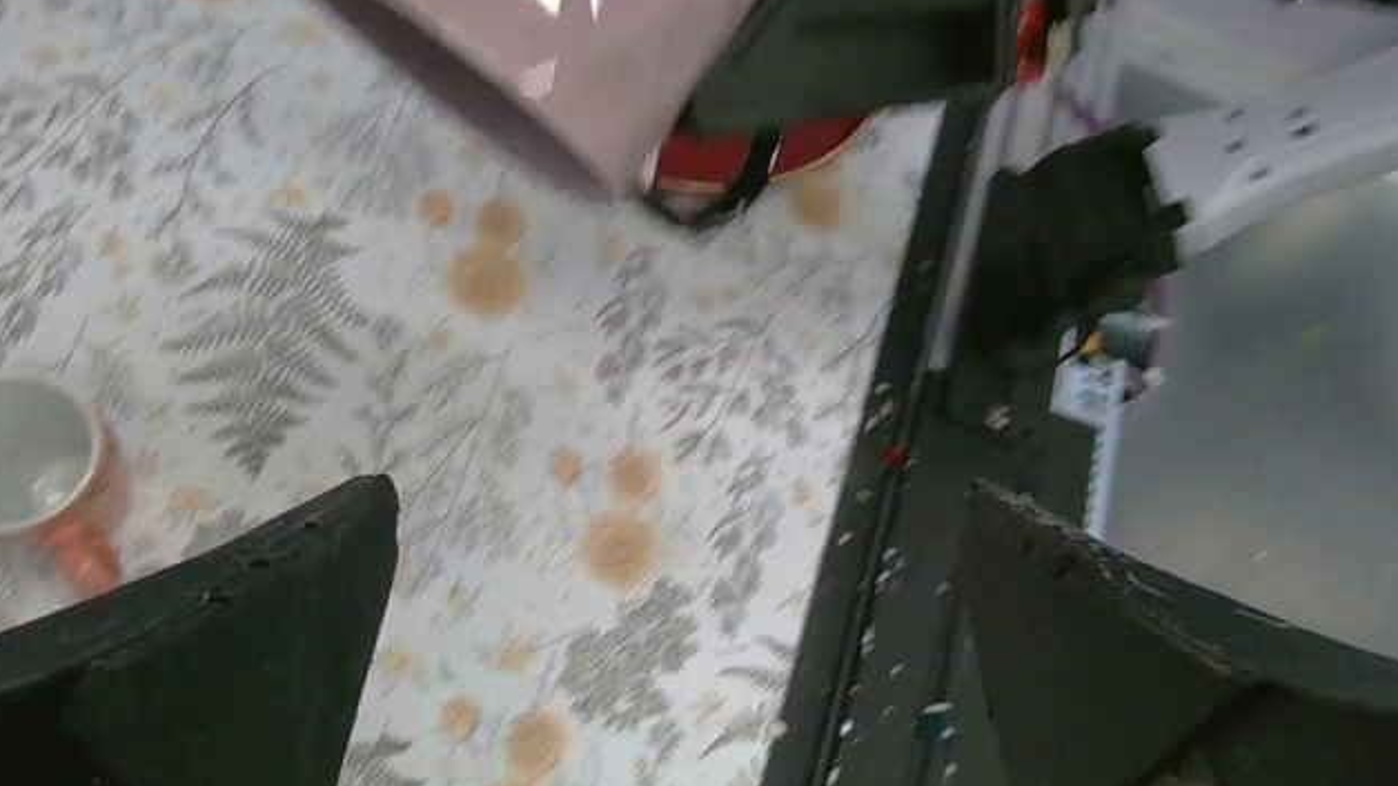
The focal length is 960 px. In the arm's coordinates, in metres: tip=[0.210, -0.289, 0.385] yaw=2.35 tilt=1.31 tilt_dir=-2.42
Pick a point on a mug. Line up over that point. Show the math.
Mug: pixel (21, 473)
Where the gripper would land: (509, 714)
Gap right in the picture: about -0.229 m
Gap up in the picture: about 0.094 m
Picture right, in the arm's axes = (cos(yaw), sin(yaw)) = (cos(2.35), sin(2.35)) = (-0.703, 0.711)
Picture up, in the arm's axes = (-sin(yaw), cos(yaw)) = (-0.711, -0.703)
Move = gap right * picture right + gap up * picture up = -0.229 * (-0.703, 0.711) + 0.094 * (-0.711, -0.703) = (0.094, -0.229) m
New position = tip + move = (0.210, -0.289) + (0.094, -0.229) = (0.304, -0.518) m
Distance to move = sqrt(0.094^2 + (-0.229)^2) = 0.248 m
Lined up to begin with (within 0.02 m)? 0.248 >= 0.02, so no
